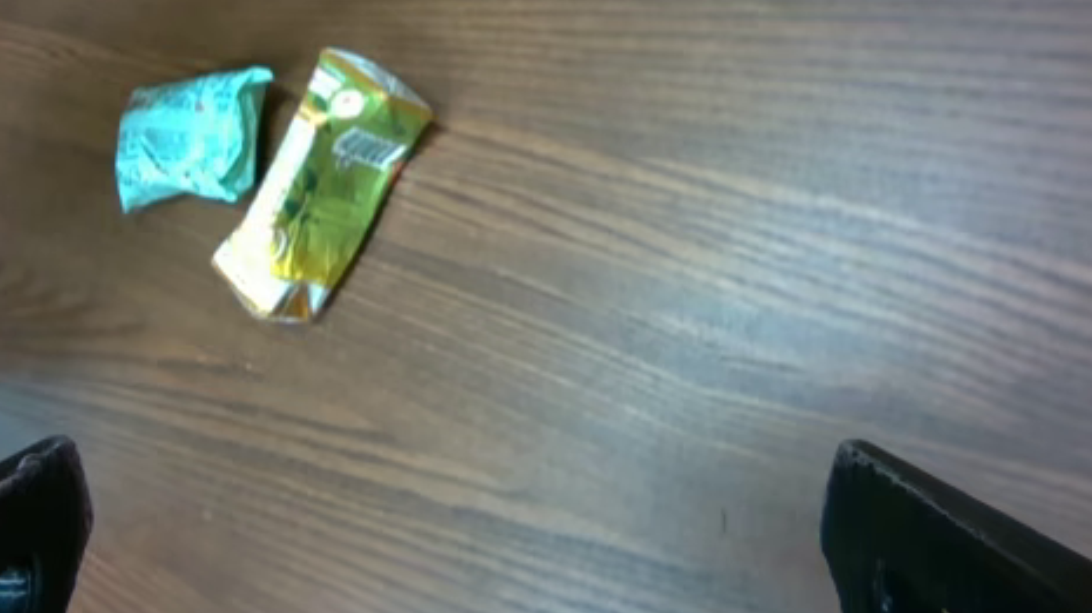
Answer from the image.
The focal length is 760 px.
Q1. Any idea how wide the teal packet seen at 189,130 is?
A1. 2.5 in

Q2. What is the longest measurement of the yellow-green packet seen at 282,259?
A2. 5.3 in

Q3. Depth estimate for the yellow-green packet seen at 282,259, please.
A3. 14.5 in

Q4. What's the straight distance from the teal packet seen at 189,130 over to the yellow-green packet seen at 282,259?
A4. 4.2 in

